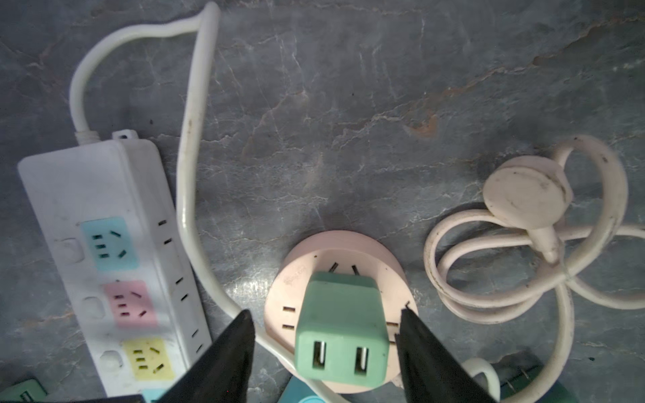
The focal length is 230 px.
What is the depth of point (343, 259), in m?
0.136
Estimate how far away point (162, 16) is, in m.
0.151
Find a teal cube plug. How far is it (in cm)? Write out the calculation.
Location: (341, 330)
Edges: (297, 323), (387, 334)
Size in pixels = sqrt((387 - 297)^2 + (334 - 323)^2) = 91 px
Physical size: about 3.9 cm
Depth = focal length * physical size / size in pixels = 230 * 3.9 / 91 = 9.9 cm
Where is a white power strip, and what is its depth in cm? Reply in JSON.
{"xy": [97, 188], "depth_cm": 14.4}
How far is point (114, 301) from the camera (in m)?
0.160
